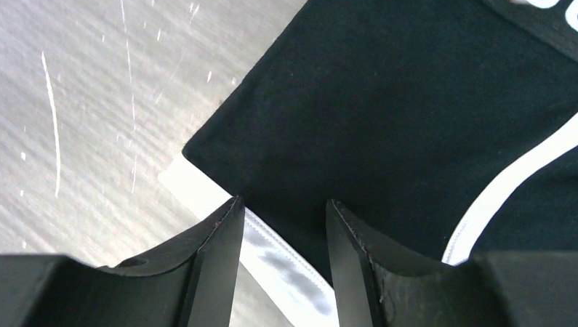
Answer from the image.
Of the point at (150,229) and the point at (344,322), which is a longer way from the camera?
Looks like the point at (150,229).
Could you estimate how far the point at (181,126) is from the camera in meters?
About 0.162m.
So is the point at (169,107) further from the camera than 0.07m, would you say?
yes
